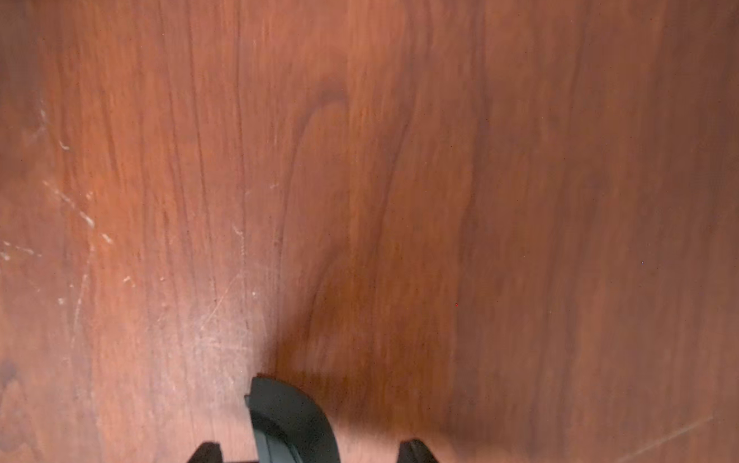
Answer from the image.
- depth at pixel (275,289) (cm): 10
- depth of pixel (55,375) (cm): 11
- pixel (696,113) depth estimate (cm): 9
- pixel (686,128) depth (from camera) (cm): 9
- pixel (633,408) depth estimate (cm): 10
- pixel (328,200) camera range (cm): 10
